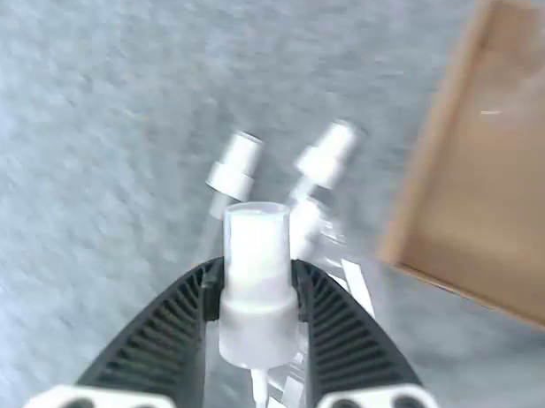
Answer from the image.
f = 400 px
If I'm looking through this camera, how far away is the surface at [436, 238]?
~268mm.

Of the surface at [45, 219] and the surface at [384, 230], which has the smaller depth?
The surface at [384, 230].

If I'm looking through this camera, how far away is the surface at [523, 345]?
~249mm.

